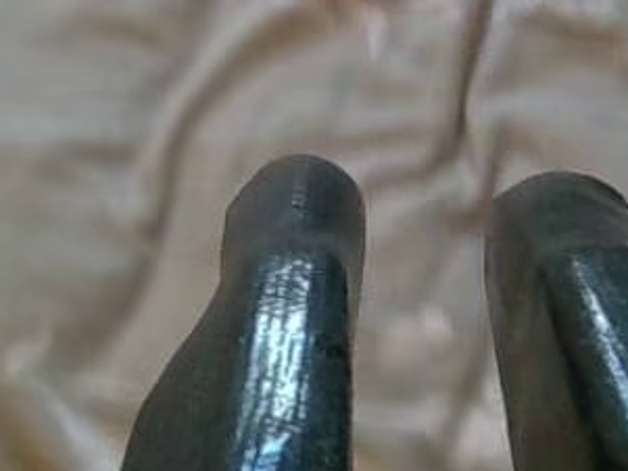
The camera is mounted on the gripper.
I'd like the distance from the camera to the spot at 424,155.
roughly 35.9 centimeters
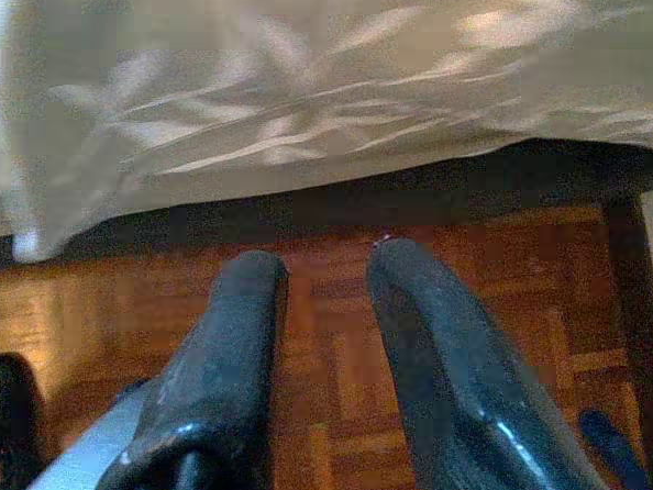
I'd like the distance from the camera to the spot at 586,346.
roughly 74.6 centimeters
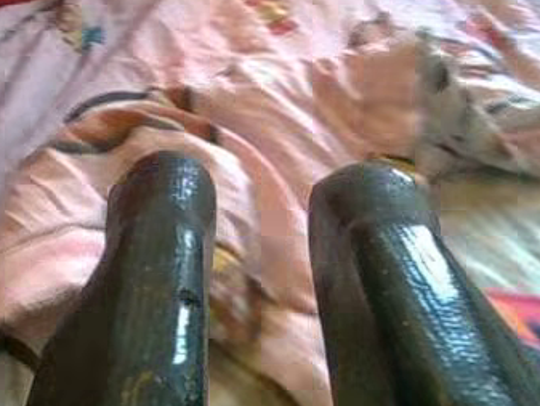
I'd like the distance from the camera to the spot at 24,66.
roughly 56.2 centimeters
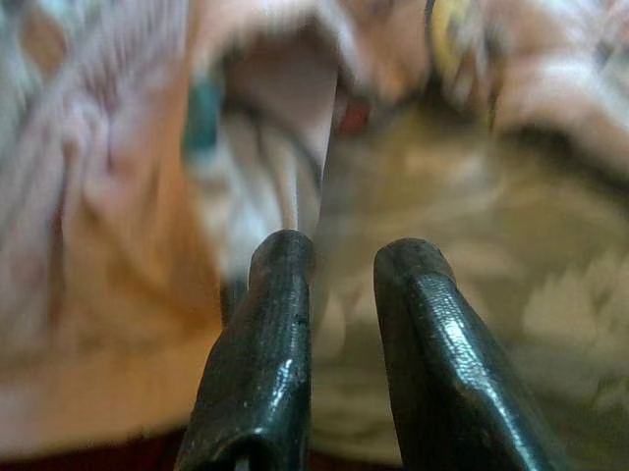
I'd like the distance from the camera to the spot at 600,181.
roughly 19.0 centimeters
